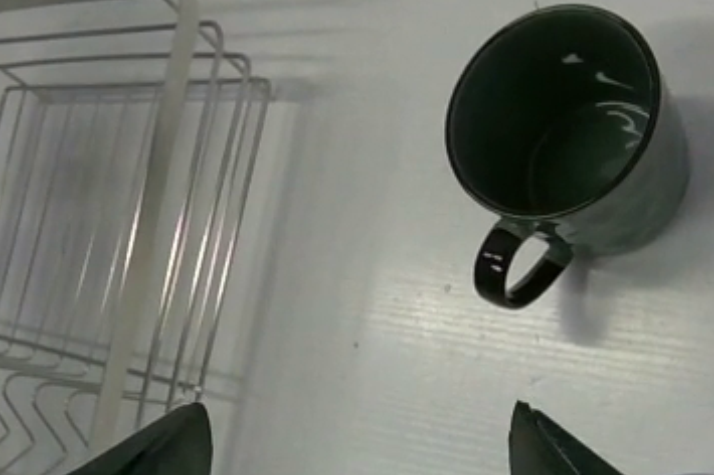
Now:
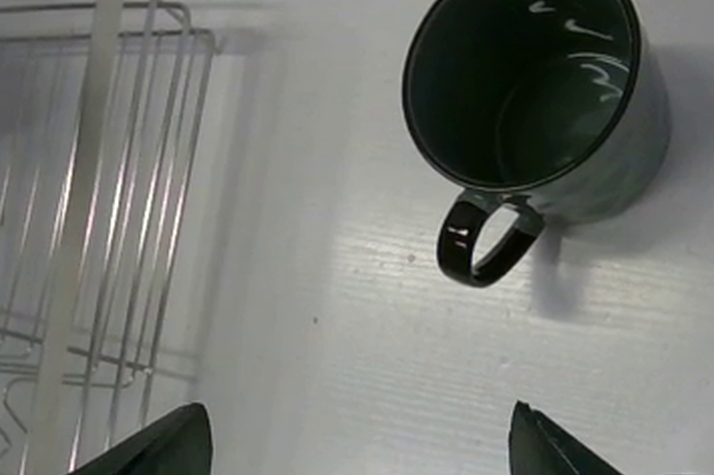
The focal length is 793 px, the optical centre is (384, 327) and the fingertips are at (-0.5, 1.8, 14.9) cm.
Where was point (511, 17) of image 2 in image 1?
[546, 67]
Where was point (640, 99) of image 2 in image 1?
[659, 141]
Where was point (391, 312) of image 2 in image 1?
[427, 337]
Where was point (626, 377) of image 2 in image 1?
[648, 398]
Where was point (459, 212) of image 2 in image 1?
[495, 238]
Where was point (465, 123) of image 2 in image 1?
[501, 160]
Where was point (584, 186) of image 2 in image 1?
[608, 217]
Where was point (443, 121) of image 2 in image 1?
[481, 157]
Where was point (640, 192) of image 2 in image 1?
[662, 226]
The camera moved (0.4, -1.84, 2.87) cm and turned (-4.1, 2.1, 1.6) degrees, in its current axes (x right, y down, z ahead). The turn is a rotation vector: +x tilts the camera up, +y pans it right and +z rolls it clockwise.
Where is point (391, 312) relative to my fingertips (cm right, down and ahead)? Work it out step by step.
Match in image 1: (427, 337)
Lens distortion: small
With the camera's turn undone = (427, 337) rotated by (4.1, -2.1, -1.6) degrees = (397, 279)
Disparity in y = 279 - 312 = -33 px
Pixels from centre = 279 - 327 = -48 px
Depth = (focal length * move down - pixels from centre * move ahead) / disparity = (793 * (-1.84) - (-48) * 2.87) / (-33) = (-1459.12 - (-137.76)) / (-33) = -1321.36 / (-33) = 40.0 cm
Right of the camera = (x - centre x) * depth / focal length = (391 - 384) * 40.0 / 793 = 0.4 cm
Down from the camera = (y - centre y) * depth / focal length = (312 - 327) * 40.0 / 793 = -0.8 cm
From the fingertips = (right, down, depth) - fingertips = (0.4, -0.8, 40.0) - (-0.5, 1.8, 14.9) = (0.9, -2.6, 25.1) cm
Between the fingers? no
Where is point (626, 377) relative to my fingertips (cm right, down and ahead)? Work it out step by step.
Match in image 1: (648, 398)
Lens distortion: small
With the camera's turn undone = (648, 398) rotated by (4.1, -2.1, -1.6) degrees = (616, 334)
Disparity in y = 334 - 377 = -43 px
Pixels from centre = 334 - 327 = 7 px
Depth = (focal length * move down - pixels from centre * move ahead) / disparity = (793 * (-1.84) - 7 * 2.87) / (-43) = (-1459.12 - 20.09) / (-43) = -1479.21 / (-43) = 34.4 cm
Right of the camera = (x - centre x) * depth / focal length = (626 - 384) * 34.4 / 793 = 10.5 cm
Down from the camera = (y - centre y) * depth / focal length = (377 - 327) * 34.4 / 793 = 2.2 cm
From the fingertips = (right, down, depth) - fingertips = (10.5, 2.2, 34.4) - (-0.5, 1.8, 14.9) = (11.0, 0.4, 19.5) cm
Between the fingers? no
